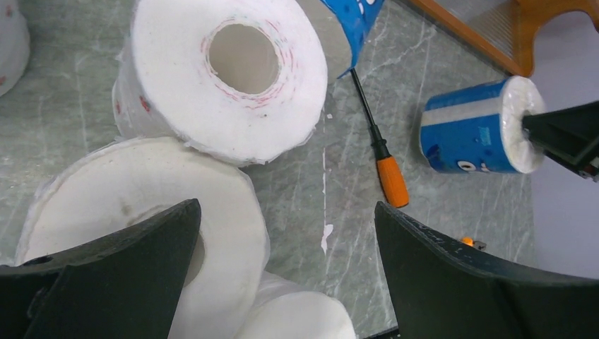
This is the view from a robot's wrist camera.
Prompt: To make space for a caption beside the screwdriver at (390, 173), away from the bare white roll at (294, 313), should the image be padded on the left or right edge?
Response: right

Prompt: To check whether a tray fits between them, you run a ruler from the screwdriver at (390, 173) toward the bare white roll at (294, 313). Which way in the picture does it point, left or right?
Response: left

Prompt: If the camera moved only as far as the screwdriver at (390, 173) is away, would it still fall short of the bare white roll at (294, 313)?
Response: no

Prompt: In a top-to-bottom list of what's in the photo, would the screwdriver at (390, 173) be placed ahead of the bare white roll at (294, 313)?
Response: yes

